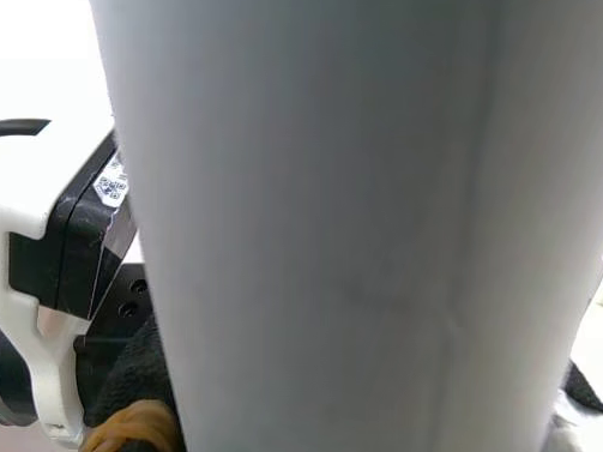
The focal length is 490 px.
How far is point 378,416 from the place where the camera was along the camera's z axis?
0.187 feet

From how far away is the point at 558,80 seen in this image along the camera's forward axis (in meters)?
0.044

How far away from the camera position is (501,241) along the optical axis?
0.158 ft

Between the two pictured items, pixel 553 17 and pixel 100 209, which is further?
pixel 100 209

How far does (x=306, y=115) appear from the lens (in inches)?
1.74

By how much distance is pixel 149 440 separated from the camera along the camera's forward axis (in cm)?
6.7

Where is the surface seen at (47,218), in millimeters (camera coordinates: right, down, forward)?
(-48, -1, 90)

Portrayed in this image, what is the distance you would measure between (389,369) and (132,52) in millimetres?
43

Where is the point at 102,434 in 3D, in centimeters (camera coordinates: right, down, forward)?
(-2.8, 3.0, 6.7)

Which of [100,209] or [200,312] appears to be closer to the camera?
[200,312]

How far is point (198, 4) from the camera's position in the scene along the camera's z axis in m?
0.043

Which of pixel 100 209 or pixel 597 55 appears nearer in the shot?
pixel 597 55

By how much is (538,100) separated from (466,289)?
0.063 ft

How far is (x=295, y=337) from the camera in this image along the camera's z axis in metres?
0.053

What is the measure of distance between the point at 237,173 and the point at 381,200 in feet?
0.047

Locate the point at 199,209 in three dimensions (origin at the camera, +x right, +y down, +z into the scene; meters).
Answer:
(-0.011, -0.002, 0.051)

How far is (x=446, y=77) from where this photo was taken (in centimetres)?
4.2

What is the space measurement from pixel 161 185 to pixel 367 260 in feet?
0.078

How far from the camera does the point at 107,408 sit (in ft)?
0.231

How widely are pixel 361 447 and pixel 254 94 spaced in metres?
0.043
